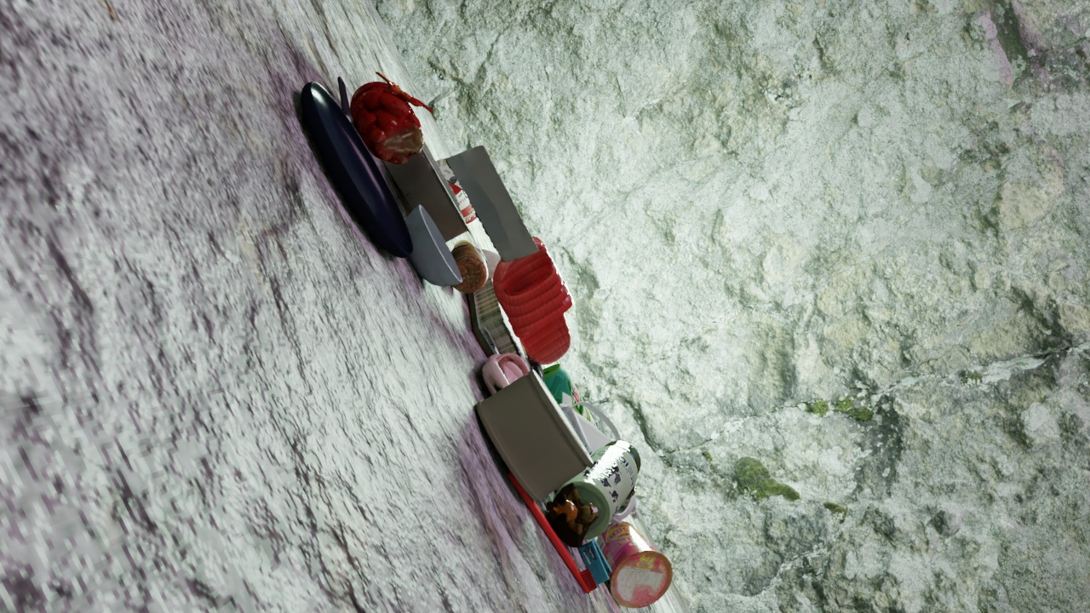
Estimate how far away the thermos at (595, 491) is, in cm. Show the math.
Edges: (637, 451), (558, 534)
Actual size across the view: about 15.8 cm
Apparent size = sqrt((637 - 558)^2 + (534 - 451)^2) = 115 px
Focal length: about 780 px
Depth = focal length * actual size / apparent size = 780 * 15.8 / 115 = 107.2 cm
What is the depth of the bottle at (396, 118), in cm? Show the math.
Edges: (352, 96), (422, 146)
Actual size across the view: about 11.2 cm
Apparent size = sqrt((422 - 352)^2 + (146 - 96)^2) = 86 px
Depth = focal length * actual size / apparent size = 780 * 11.2 / 86 = 101.6 cm
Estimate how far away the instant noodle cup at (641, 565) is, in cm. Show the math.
Edges: (628, 522), (628, 607)
Actual size across the view: about 13.0 cm
Apparent size = 607 - 522 = 85 px
Depth = focal length * actual size / apparent size = 780 * 13.0 / 85 = 119.3 cm
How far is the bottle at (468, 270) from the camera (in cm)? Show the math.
Edges: (466, 240), (471, 293)
Actual size across the view: about 8.2 cm
Apparent size = sqrt((471 - 466)^2 + (293 - 240)^2) = 53 px
Depth = focal length * actual size / apparent size = 780 * 8.2 / 53 = 120.7 cm
